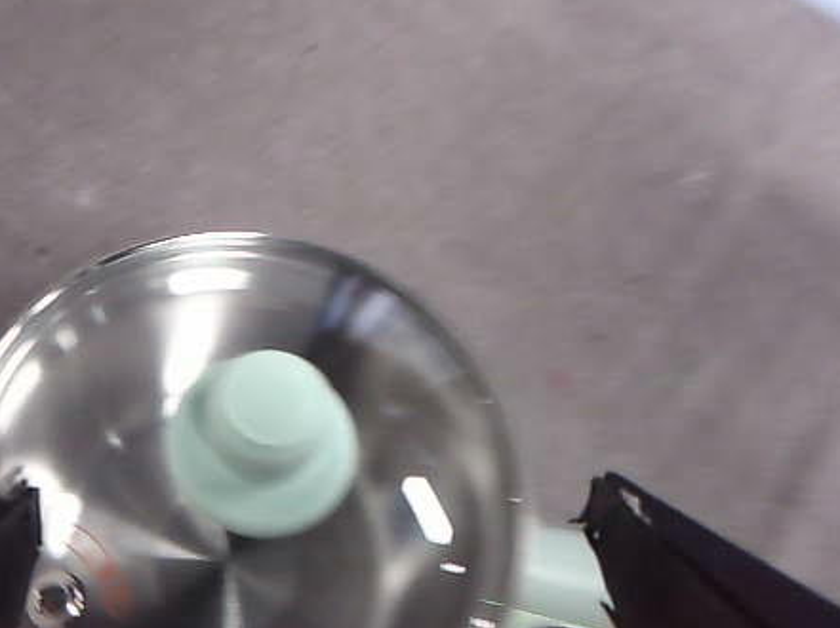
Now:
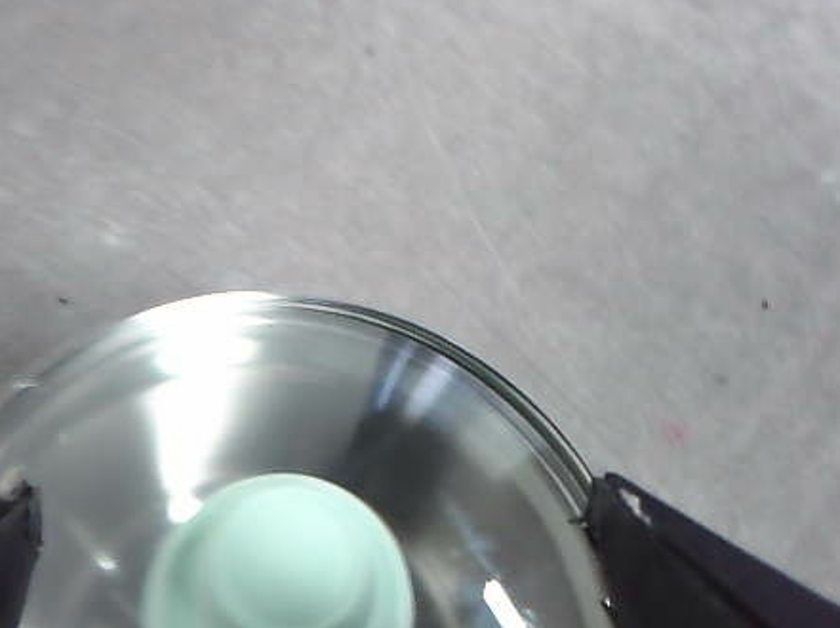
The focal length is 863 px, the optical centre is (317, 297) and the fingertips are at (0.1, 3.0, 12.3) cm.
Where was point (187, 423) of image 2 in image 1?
[179, 336]
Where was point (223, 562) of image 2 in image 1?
[231, 398]
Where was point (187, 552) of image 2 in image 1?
[200, 400]
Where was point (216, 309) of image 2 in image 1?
[206, 242]
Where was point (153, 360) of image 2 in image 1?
[150, 282]
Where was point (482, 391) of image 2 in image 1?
[416, 323]
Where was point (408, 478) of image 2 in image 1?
[348, 383]
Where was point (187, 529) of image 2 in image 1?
[198, 385]
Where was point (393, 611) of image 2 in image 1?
[343, 446]
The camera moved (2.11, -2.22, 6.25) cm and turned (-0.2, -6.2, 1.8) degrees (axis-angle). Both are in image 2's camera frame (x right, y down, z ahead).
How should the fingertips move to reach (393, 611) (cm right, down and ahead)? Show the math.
Match in image 1: (343, 446)
Lens distortion: small
With the camera's turn undone = (343, 446) rotated by (0.2, 6.2, -1.8) degrees = (442, 442)
Shift in y = 442 - 611 = -169 px
Pixels from centre = 442 - 297 = 145 px
Depth = (focal length · move down - pixels from centre · move ahead) / shift = (863 · (-2.22) - 145 · 6.25) / (-169) = (-1915.86 - 906.25) / (-169) = -2822.11 / (-169) = 16.7 cm
Right of the camera = (x - centre x) · depth / focal length = (393 - 317) · 16.7 / 863 = 1.5 cm
Down from the camera = (y - centre y) · depth / focal length = (611 - 297) · 16.7 / 863 = 6.1 cm
From the fingertips = (right, down, depth) - fingertips = (1.5, 6.1, 16.7) - (0.1, 3.0, 12.3) = (1.4, 3.1, 4.4) cm
Is that point where the fingertips would close? no
